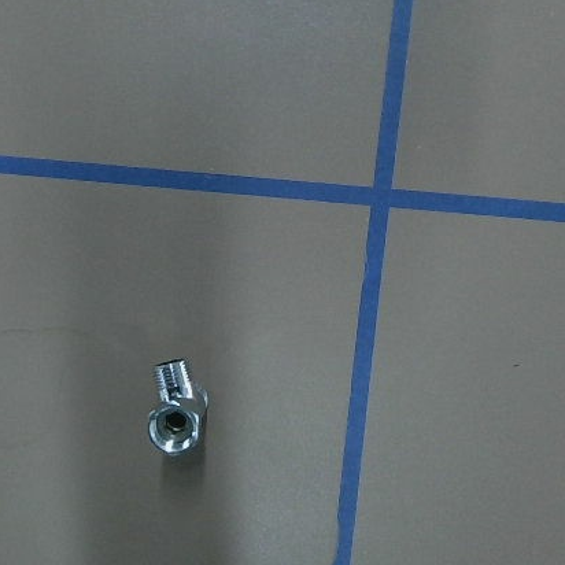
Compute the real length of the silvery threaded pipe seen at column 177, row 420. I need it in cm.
about 4.8 cm
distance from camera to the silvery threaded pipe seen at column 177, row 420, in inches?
about 12.7 in
